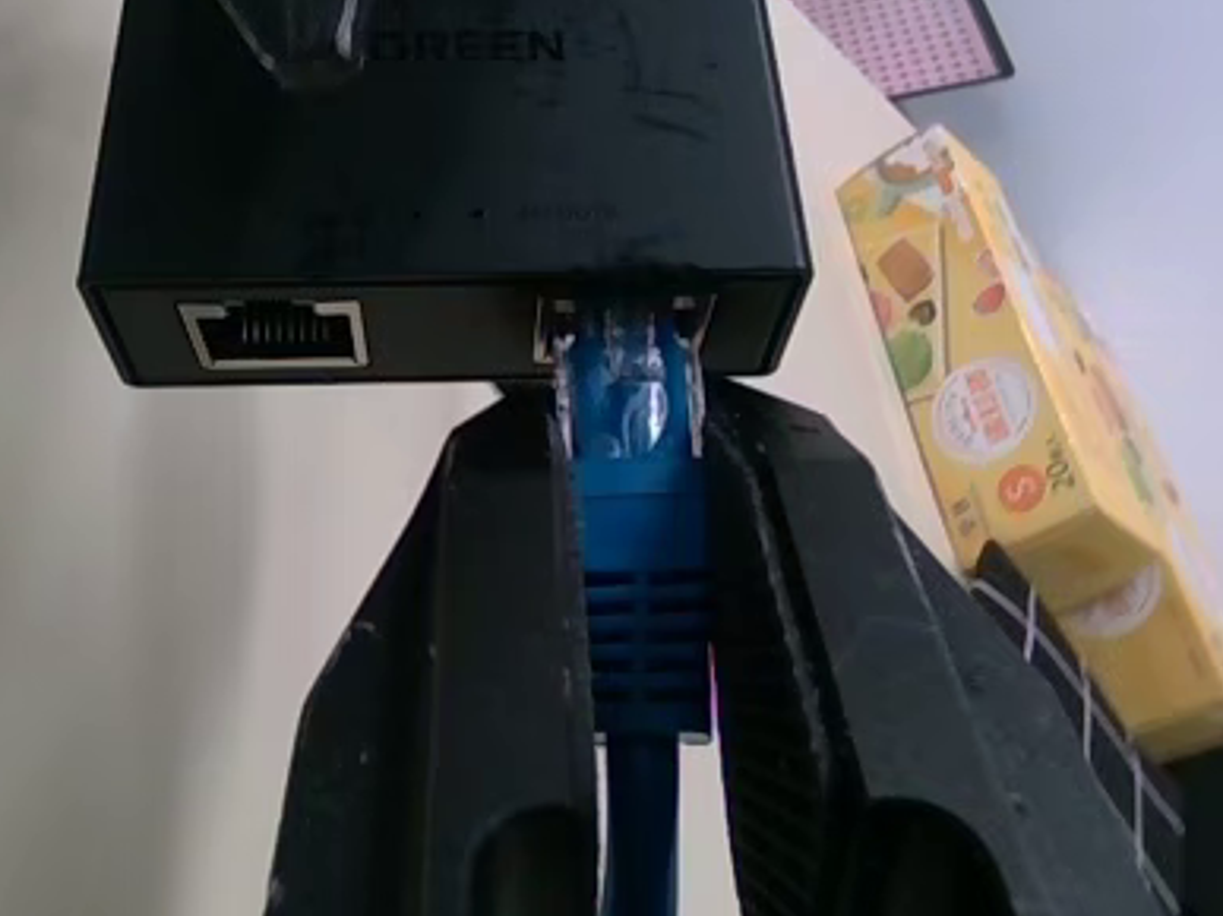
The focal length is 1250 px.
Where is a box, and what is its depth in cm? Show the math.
Position in the image: (450, 96)
Opposite edges: (104, 128), (786, 121)
Apparent size = √((786 − 104)² + (128 − 121)²) = 682 px
True size ≈ 5.9 cm
Distance from the camera = focal length × true size ÷ apparent size = 1250 × 5.9 ÷ 682 = 10.8 cm
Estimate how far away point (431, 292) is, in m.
0.103
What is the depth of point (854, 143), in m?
0.690
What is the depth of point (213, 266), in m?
0.101
